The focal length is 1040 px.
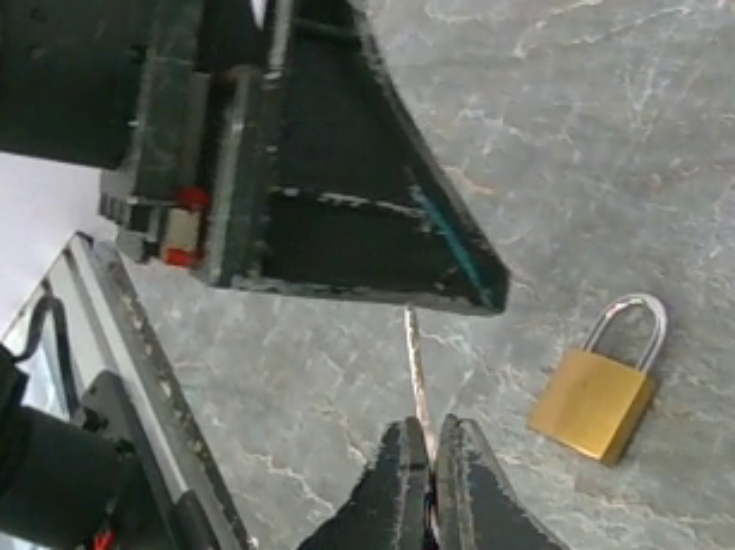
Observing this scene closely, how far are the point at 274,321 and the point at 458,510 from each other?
0.425 m

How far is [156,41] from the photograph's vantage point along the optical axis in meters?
0.243

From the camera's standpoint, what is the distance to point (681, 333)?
1.065 feet

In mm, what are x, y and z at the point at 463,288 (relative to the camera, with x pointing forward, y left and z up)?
(273, -26, -4)

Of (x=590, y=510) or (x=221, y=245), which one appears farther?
(x=590, y=510)

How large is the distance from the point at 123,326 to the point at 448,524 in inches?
22.97

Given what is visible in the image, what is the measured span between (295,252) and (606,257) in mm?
154

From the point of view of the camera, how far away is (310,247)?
25.6cm

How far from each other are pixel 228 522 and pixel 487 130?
0.213m

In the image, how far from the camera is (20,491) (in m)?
0.500

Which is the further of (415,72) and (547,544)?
(415,72)

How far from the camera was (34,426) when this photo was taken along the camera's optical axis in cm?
51.3

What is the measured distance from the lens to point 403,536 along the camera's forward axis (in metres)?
0.097

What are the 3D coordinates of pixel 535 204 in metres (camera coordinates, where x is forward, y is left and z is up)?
(0.413, -0.068, 0.028)

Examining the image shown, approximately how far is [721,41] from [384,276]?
0.188m

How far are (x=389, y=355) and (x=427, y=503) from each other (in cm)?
33.1

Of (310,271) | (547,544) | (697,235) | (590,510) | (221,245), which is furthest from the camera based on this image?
(697,235)

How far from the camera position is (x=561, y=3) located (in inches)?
18.39

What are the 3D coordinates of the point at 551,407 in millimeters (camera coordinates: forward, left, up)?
(343, -63, -45)

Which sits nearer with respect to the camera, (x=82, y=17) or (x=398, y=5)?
(x=82, y=17)

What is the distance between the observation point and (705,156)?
0.355 m

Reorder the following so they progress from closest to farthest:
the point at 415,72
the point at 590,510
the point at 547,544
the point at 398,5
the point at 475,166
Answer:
the point at 547,544 → the point at 590,510 → the point at 475,166 → the point at 415,72 → the point at 398,5

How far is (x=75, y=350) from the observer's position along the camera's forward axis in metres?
0.697
